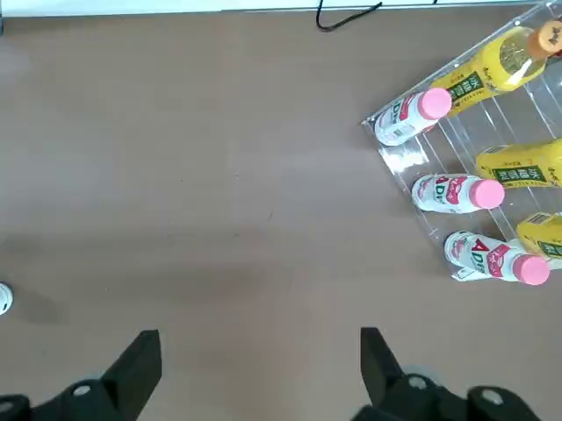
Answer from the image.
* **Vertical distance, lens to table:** 0.647 meters
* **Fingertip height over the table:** 0.495 meters
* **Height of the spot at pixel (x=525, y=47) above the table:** 0.284 meters
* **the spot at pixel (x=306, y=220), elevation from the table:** 0.000 meters
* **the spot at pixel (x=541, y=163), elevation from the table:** 0.241 meters
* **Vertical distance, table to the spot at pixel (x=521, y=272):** 0.200 meters
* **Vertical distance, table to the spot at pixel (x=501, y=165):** 0.169 meters
